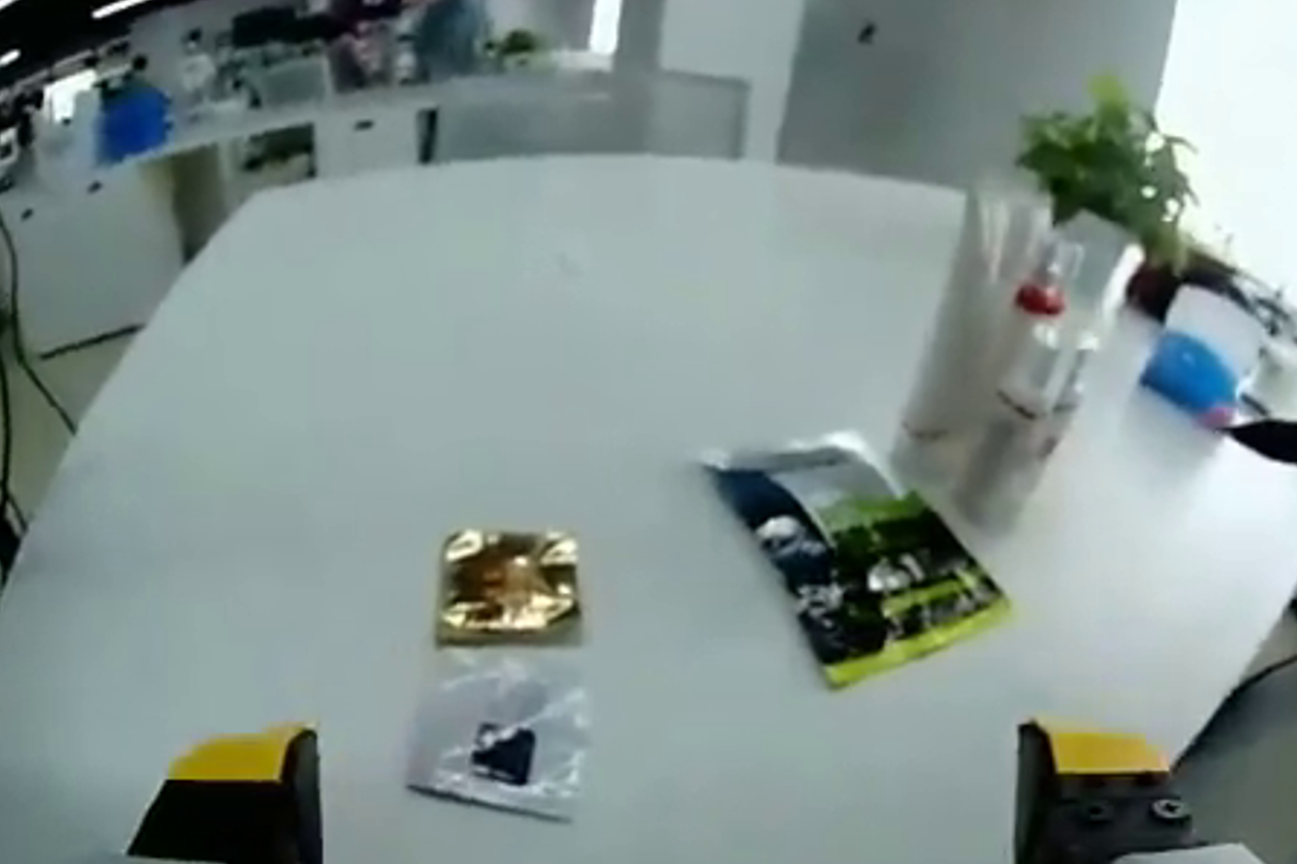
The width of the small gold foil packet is 0.06 m.
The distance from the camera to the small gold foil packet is 0.27 m.
